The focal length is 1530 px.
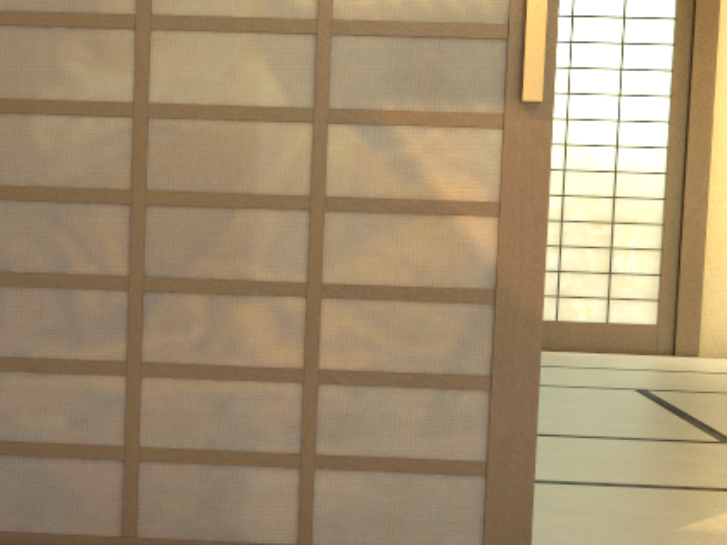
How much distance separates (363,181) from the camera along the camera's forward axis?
319cm

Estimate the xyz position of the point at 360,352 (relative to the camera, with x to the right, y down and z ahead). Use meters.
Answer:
(-0.01, 0.17, 3.20)

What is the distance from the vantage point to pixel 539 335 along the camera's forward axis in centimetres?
319

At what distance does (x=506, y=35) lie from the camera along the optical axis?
3.18m

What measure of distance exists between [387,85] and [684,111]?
6306mm

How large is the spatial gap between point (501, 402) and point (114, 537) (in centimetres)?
86

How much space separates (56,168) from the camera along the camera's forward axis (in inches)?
125

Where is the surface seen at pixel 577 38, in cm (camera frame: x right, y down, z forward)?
(125, -137, 920)

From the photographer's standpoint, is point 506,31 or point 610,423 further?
point 610,423

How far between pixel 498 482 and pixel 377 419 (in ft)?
0.93

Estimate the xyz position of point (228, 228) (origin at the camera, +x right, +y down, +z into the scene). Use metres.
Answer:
(-0.28, -0.09, 3.19)

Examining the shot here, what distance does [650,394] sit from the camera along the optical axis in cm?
697

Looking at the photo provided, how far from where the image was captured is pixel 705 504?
13.8 ft

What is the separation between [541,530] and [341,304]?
906mm

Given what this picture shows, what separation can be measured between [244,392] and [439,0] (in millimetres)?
901

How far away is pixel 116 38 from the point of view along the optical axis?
10.4ft

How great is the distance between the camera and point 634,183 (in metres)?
9.22

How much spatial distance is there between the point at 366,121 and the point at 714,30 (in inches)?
251

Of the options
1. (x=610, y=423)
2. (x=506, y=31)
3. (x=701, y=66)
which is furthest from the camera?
(x=701, y=66)

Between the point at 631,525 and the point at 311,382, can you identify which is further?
the point at 631,525

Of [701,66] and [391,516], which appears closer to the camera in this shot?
[391,516]

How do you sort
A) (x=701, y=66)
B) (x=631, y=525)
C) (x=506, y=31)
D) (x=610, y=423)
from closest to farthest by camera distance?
(x=506, y=31) → (x=631, y=525) → (x=610, y=423) → (x=701, y=66)

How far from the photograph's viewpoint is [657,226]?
923cm
